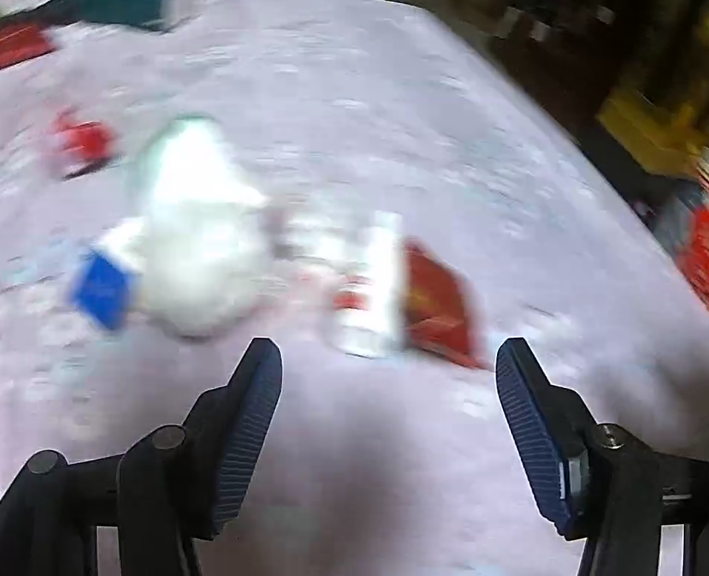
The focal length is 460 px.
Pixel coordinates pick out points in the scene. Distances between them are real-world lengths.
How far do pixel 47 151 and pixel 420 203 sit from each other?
29.2cm

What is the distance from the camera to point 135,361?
0.20m

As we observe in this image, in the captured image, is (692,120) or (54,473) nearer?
(54,473)

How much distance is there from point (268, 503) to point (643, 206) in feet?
7.11

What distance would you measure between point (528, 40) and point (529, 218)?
127.42 inches

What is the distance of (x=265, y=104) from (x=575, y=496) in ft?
1.27

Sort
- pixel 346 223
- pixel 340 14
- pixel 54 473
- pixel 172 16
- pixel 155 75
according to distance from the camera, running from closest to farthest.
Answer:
pixel 54 473 < pixel 346 223 < pixel 155 75 < pixel 172 16 < pixel 340 14

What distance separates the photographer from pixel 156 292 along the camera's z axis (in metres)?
0.18

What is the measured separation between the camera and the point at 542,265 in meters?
0.31

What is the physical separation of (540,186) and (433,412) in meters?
0.25

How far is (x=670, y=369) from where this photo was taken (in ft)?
0.85

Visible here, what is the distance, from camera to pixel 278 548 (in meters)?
0.16

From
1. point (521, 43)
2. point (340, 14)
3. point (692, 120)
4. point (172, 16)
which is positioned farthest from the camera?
point (521, 43)

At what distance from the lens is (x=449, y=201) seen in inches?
13.20

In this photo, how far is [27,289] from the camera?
0.692 feet

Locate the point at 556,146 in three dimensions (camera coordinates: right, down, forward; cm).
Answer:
(21.0, -14.5, 42.6)

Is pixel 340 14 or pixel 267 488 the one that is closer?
pixel 267 488

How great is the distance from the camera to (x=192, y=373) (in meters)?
0.21

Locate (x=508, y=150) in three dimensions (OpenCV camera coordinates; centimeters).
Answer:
(14.8, -13.1, 40.8)

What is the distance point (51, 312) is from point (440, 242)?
9.70 inches

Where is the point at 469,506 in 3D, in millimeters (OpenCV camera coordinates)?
(50, 103, 190)

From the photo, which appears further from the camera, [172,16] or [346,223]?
[172,16]

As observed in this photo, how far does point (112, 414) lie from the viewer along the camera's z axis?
185 millimetres
